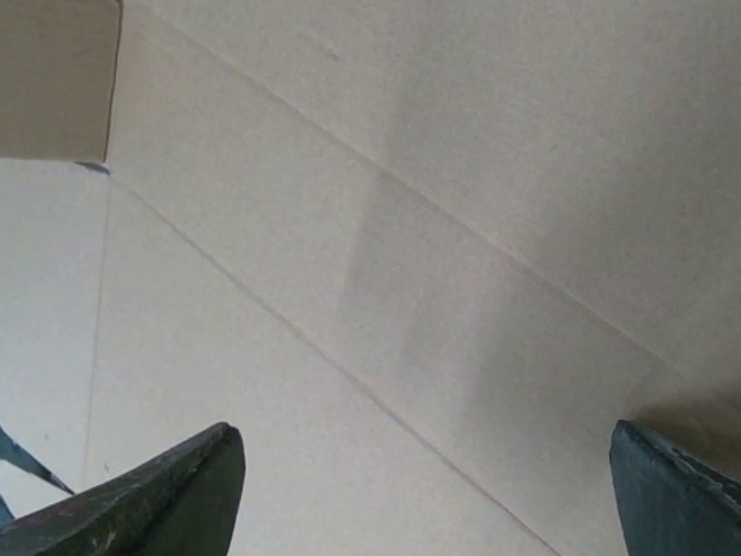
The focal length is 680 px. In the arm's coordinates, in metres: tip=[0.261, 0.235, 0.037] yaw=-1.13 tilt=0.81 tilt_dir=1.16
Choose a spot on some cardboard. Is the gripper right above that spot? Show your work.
Cardboard: pixel (5, 41)
Where the gripper would land: (491, 399)
Error right in the image ≈ -0.143 m
Error up in the image ≈ 0.089 m
Image right, in the arm's axes = (cos(yaw), sin(yaw)) = (cos(-1.13), sin(-1.13)) = (0.427, -0.904)
Image up, in the arm's axes = (-sin(yaw), cos(yaw)) = (0.904, 0.427)
Move = error right * image right + error up * image up = -0.143 * (0.427, -0.904) + 0.089 * (0.904, 0.427) = (0.019, 0.167) m
Target = tip + move = (0.261, 0.235) + (0.019, 0.167) = (0.280, 0.402) m
Length of the move = sqrt(0.019^2 + 0.167^2) = 0.168 m
Lined up (within 0.02 m)? 0.168 >= 0.02, so no
